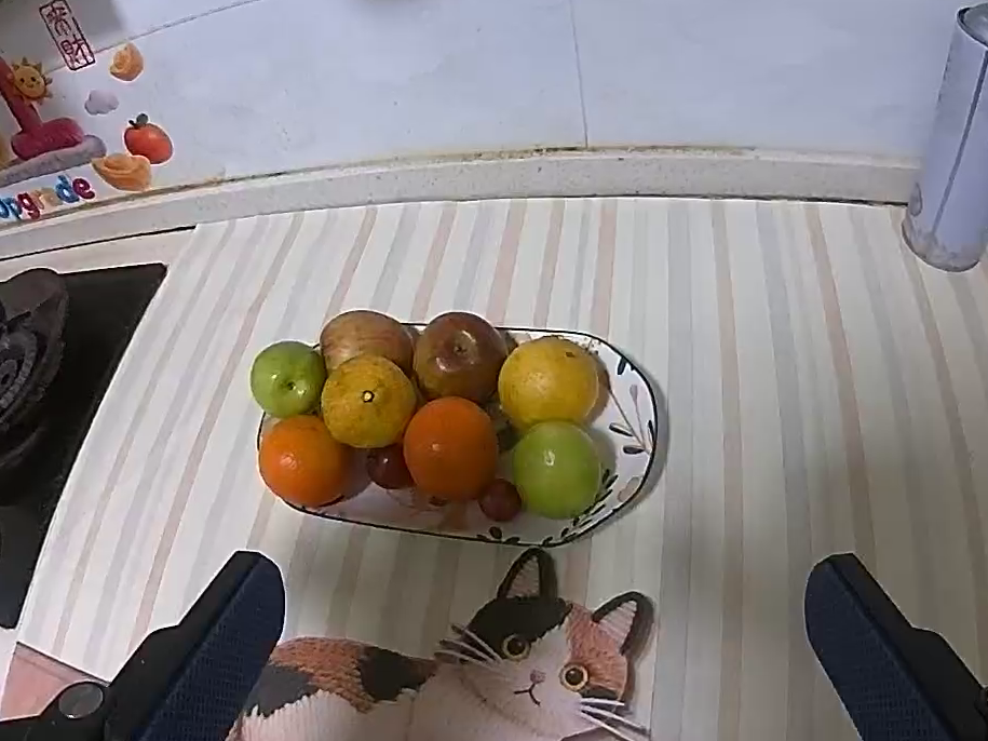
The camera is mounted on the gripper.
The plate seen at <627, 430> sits 426 mm from the camera.
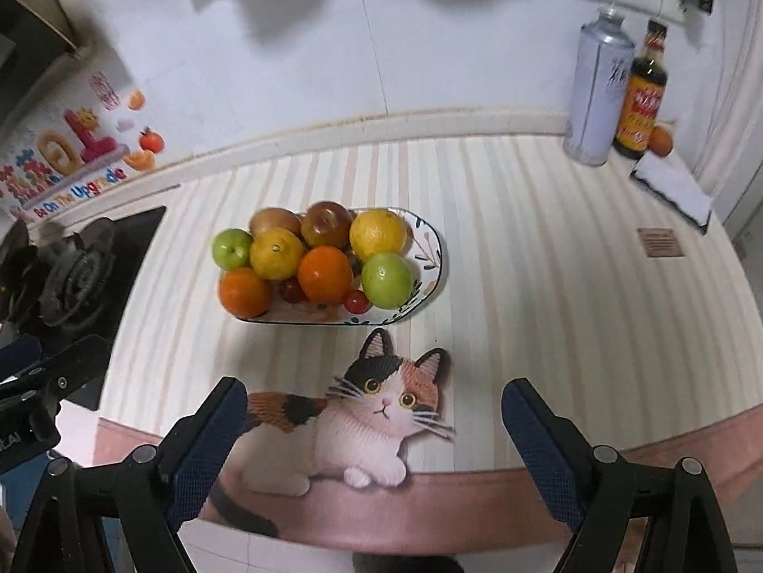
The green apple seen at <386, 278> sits 335 mm from the camera.
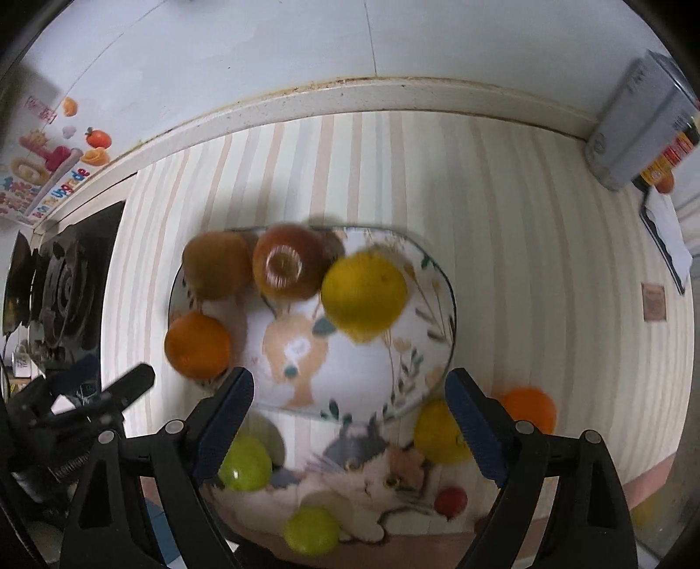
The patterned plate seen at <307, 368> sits 230 mm from the camera.
